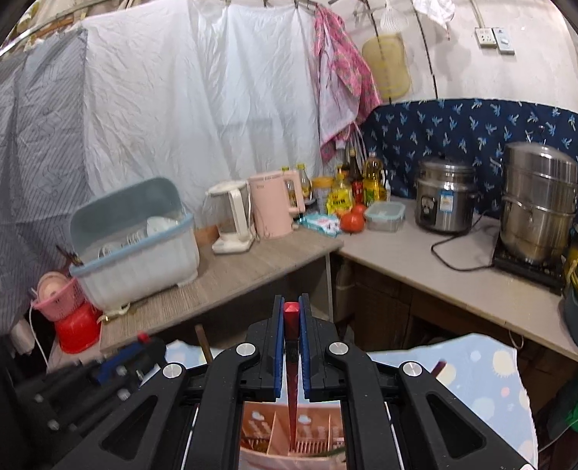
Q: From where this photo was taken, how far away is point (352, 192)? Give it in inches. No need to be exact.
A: 42 inches
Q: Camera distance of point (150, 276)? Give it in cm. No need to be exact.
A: 56 centimeters
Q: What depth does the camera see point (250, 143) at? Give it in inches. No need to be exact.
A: 37 inches
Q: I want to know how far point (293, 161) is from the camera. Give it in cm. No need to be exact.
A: 107 centimeters
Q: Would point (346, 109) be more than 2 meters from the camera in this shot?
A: no
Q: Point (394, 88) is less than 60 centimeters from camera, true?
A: no
